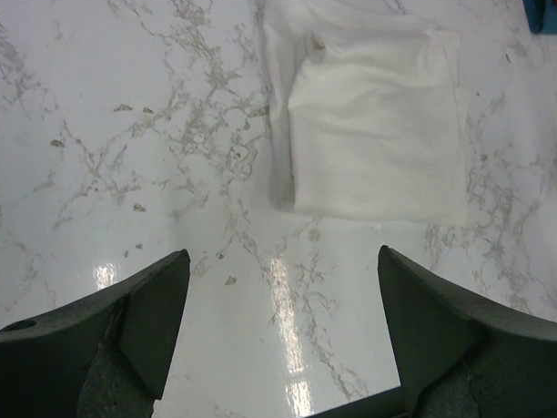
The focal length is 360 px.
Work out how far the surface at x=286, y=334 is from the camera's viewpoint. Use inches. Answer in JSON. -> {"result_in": 13.2}
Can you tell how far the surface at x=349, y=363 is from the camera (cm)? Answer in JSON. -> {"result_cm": 35.0}
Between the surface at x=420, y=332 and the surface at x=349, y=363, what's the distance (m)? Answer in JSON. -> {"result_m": 0.275}
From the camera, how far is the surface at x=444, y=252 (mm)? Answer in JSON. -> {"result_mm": 398}
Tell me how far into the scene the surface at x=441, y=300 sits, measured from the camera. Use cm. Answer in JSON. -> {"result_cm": 9.0}
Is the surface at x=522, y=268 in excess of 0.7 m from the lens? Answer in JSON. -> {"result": false}
